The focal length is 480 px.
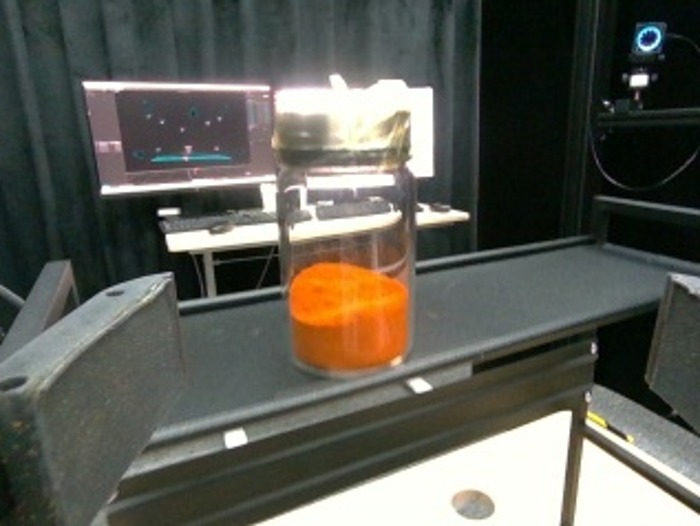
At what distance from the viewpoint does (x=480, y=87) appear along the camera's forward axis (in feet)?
5.486

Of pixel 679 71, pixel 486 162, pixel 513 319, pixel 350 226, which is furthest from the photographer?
pixel 486 162

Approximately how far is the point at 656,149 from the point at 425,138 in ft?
3.127

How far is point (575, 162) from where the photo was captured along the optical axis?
4.447 feet

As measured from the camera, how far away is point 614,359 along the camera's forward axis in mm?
1387

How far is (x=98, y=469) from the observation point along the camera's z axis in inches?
2.74

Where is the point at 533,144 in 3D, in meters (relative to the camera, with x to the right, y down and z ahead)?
(0.580, -0.374, 1.497)

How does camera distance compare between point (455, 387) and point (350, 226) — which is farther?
point (455, 387)

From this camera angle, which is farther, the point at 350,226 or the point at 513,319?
the point at 513,319

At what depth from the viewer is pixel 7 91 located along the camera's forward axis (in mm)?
1706

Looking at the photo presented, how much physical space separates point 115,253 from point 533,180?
1593 mm

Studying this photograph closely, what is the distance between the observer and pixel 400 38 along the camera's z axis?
2.146 m

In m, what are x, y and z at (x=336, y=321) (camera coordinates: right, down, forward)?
(-0.005, 0.022, 0.179)

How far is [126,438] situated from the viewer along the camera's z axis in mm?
78

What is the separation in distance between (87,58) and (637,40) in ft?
5.934

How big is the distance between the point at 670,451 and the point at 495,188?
1.227m

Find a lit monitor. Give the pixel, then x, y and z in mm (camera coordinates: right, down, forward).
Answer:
(179, 135), at (-623, -466, 1782)

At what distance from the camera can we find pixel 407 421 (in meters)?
0.314
